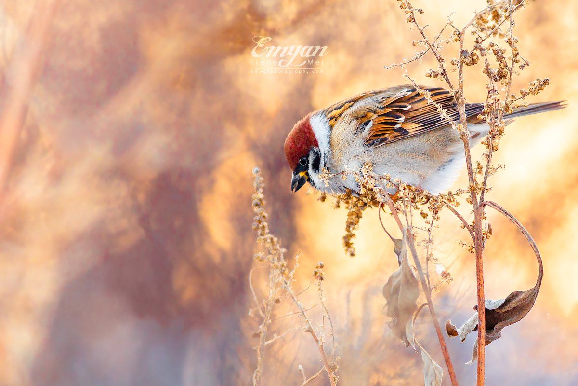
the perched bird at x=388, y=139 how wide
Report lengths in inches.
Around 2.2 in, I'd say.

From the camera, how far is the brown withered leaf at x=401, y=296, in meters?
0.246 m from the camera.

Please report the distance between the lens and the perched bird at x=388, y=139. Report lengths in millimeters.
345 mm.

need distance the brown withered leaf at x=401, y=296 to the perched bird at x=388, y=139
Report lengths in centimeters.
I get 12.1 cm.

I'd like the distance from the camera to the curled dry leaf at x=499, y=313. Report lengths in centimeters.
25.1 cm.

